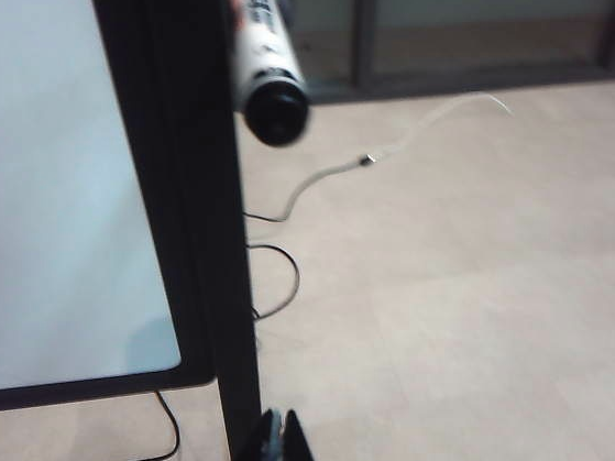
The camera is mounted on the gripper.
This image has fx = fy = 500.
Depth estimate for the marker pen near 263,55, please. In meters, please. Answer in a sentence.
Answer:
From where the picture was taken, the marker pen near 263,55 is about 0.117 m away.
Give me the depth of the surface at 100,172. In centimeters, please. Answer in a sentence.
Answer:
The surface at 100,172 sits 17.9 cm from the camera.
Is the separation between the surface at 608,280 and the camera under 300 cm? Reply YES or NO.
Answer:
YES
